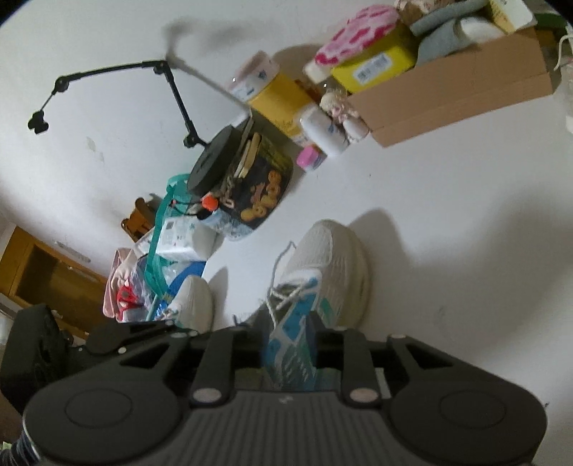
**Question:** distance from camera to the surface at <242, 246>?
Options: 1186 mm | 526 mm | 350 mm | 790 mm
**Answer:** 526 mm

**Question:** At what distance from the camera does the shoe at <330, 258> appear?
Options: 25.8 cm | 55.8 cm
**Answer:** 25.8 cm

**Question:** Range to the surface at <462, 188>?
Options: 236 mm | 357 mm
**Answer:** 236 mm

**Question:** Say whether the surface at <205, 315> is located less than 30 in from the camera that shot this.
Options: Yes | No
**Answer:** Yes

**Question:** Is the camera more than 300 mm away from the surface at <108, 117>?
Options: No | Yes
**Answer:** Yes

